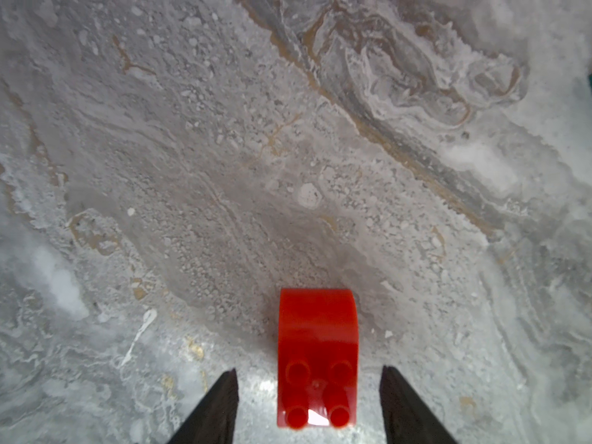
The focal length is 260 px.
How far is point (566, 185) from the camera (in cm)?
11.9
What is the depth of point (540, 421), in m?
0.127
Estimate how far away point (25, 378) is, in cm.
11.0
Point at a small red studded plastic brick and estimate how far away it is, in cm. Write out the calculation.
Position in the image: (317, 325)
Opposite edges: (278, 358), (357, 360)
Apparent size = sqrt((357 - 278)^2 + (360 - 358)^2) = 79 px
True size ≈ 2.9 cm
Depth = focal length * true size / apparent size = 260 * 2.9 / 79 = 9.5 cm
